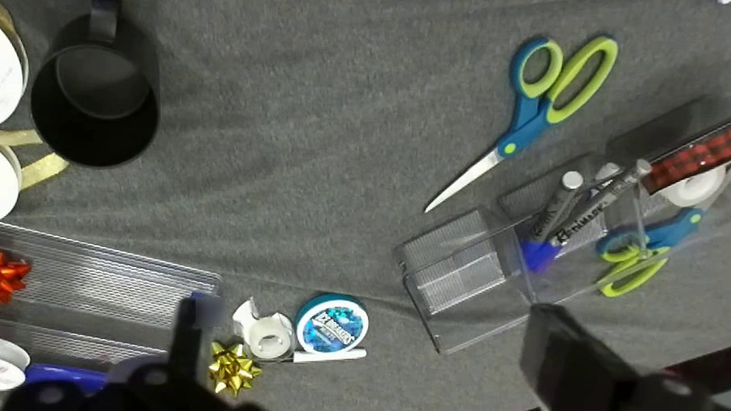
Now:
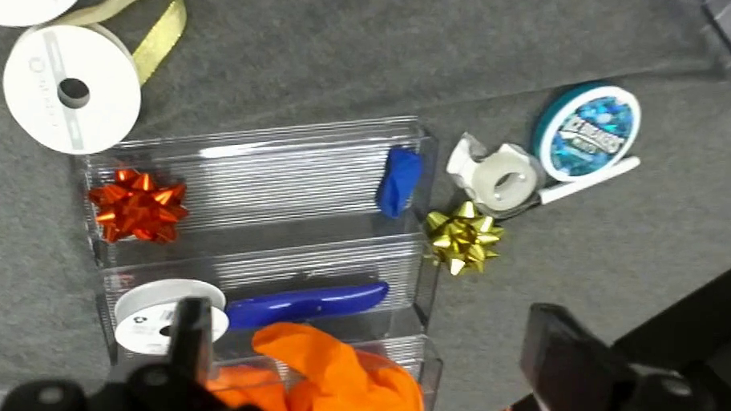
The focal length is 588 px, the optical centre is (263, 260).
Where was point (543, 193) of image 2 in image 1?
[295, 354]
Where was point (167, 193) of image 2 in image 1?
[13, 270]
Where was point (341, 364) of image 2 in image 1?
out of view
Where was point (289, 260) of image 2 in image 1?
[92, 346]
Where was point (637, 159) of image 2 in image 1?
[365, 352]
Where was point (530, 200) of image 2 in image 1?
[284, 357]
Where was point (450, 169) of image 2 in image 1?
[234, 317]
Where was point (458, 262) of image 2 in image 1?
[221, 384]
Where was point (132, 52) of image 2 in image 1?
[22, 167]
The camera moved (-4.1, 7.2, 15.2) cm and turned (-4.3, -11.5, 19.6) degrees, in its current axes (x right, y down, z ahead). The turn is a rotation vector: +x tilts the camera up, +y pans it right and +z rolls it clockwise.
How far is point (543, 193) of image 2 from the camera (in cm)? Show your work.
In image 1: (295, 354)
Lens distortion: small
Without the rotation = (295, 354) rotated by (4.3, 11.5, -19.6) degrees = (437, 275)
Shift in x = 437 − 543 = -106 px
Pixels from centre = 437 − 263 = 174 px
Depth = (focal length × move right − pixels from centre × move ahead) ÷ shift = (588 × (-4.1) − 174 × 15.2) ÷ (-106) = (-2410.8 − 2644.8) ÷ (-106) = -5055.6 ÷ (-106) = 47.7 cm
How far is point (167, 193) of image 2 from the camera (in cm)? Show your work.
In image 1: (13, 270)
Lens distortion: small
Without the rotation = (13, 270) rotated by (4.3, 11.5, -19.6) degrees = (151, 286)
Shift in y = 286 − 193 = 93 px
Pixels from centre = 286 − 260 = 26 px
Depth = (focal length × move down − pixels from centre × move ahead) ÷ shift = (588 × 7.2 − 26 × 15.2) ÷ 93 = (4233.6 − 395.2) ÷ 93 = 3838.4 ÷ 93 = 41.3 cm
